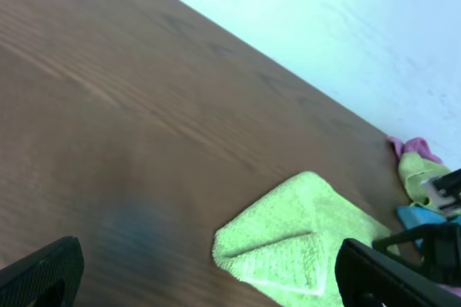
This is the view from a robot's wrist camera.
1. what is distance of the cloth at pixel 306,230 to the camera
Measure in centimetres.
34 cm
2. Can you confirm the cloth at pixel 306,230 lies to the right of the end effector?
Yes
